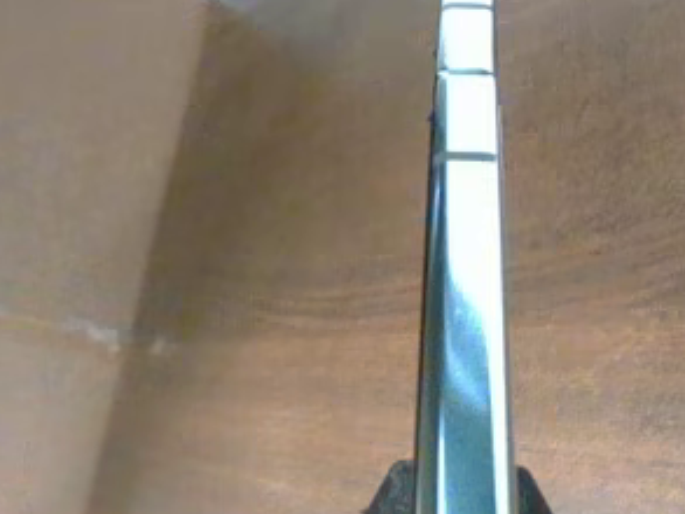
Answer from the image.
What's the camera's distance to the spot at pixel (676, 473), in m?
0.267 m
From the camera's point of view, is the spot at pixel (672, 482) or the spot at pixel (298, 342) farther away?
the spot at pixel (298, 342)
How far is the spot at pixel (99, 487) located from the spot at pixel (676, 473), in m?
0.651 m
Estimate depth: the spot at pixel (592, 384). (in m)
0.310 m
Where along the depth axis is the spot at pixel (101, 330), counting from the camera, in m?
0.847 m
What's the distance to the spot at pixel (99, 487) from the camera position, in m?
0.795 m
